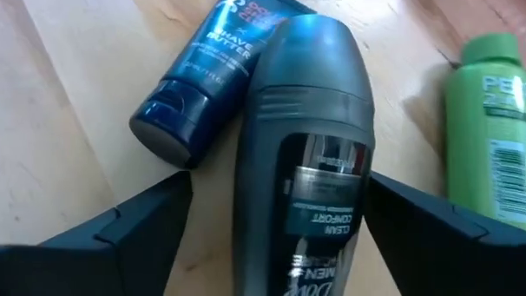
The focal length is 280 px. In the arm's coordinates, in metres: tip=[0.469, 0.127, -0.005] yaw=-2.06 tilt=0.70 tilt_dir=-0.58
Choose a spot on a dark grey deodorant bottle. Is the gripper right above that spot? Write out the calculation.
Dark grey deodorant bottle: at (311, 157)
Going straight down, the gripper lands at: (281, 188)
Offset right in the picture ≈ 0.002 m
Offset up in the picture ≈ 0.001 m
Picture right, in the arm's axes = (cos(yaw), sin(yaw)) = (cos(-2.06), sin(-2.06)) = (-0.470, -0.883)
Picture up, in the arm's axes = (-sin(yaw), cos(yaw)) = (0.883, -0.470)
Move = offset right × picture right + offset up × picture up = 0.002 × (-0.470, -0.883) + 0.001 × (0.883, -0.470) = (0.000, -0.002) m
New position = tip + move = (0.469, 0.127) + (0.000, -0.002) = (0.469, 0.125) m
Distance to move = √(0.000² + (-0.002)²) = 0.002 m
Lined up (within 0.02 m)? 0.002 < 0.02, so yes
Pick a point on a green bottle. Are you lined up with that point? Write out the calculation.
Green bottle: at (489, 114)
Going straight down, the gripper lands at: (281, 188)
Offset right in the picture ≈ 0.082 m
Offset up in the picture ≈ 0.028 m
Picture right, in the arm's axes = (cos(yaw), sin(yaw)) = (cos(-2.06), sin(-2.06)) = (-0.470, -0.883)
Picture up, in the arm's axes = (-sin(yaw), cos(yaw)) = (0.883, -0.470)
Move = offset right × picture right + offset up × picture up = 0.082 × (-0.470, -0.883) + 0.028 × (0.883, -0.470) = (-0.014, -0.086) m
New position = tip + move = (0.469, 0.127) + (-0.014, -0.086) = (0.455, 0.041) m
Distance to move = √((-0.014)² + (-0.086)²) = 0.087 m
Lined up (within 0.02 m)? 0.087 ≥ 0.02, so no
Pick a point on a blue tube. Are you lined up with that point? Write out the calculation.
Blue tube: at (210, 70)
Going straight down, the gripper lands at: (281, 188)
Offset right in the picture ≈ -0.027 m
Offset up in the picture ≈ 0.036 m
Picture right, in the arm's axes = (cos(yaw), sin(yaw)) = (cos(-2.06), sin(-2.06)) = (-0.470, -0.883)
Picture up, in the arm's axes = (-sin(yaw), cos(yaw)) = (0.883, -0.470)
Move = offset right × picture right + offset up × picture up = -0.027 × (-0.470, -0.883) + 0.036 × (0.883, -0.470) = (0.044, 0.007) m
New position = tip + move = (0.469, 0.127) + (0.044, 0.007) = (0.513, 0.134) m
Distance to move = √(0.044² + 0.007²) = 0.045 m
Lined up (within 0.02 m)? 0.045 ≥ 0.02, so no
